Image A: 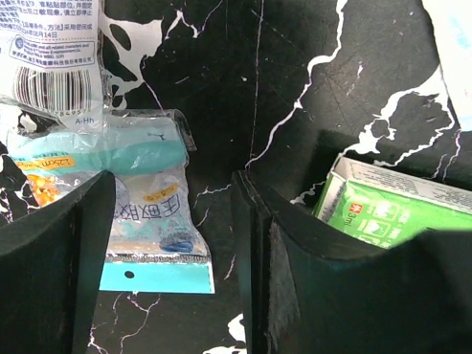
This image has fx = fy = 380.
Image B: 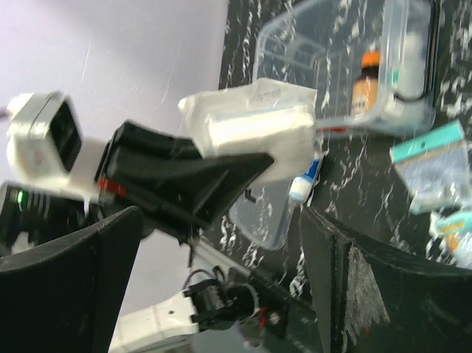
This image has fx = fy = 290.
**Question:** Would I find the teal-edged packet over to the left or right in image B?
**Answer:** right

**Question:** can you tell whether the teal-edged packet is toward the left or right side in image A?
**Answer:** left

